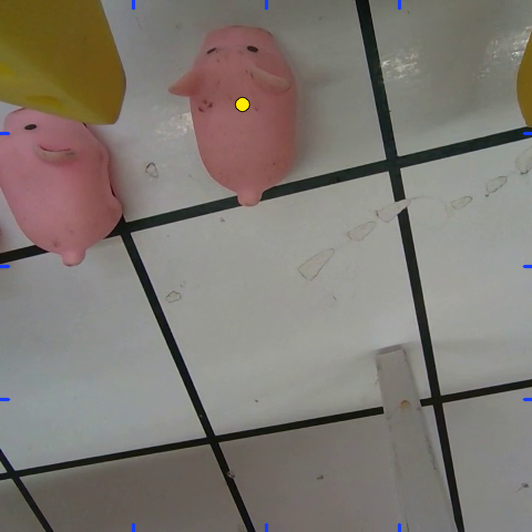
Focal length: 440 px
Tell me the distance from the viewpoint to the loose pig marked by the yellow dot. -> 0.119 meters
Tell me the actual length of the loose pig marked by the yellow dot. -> 0.045 meters
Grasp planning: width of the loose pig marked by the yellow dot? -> 0.032 meters
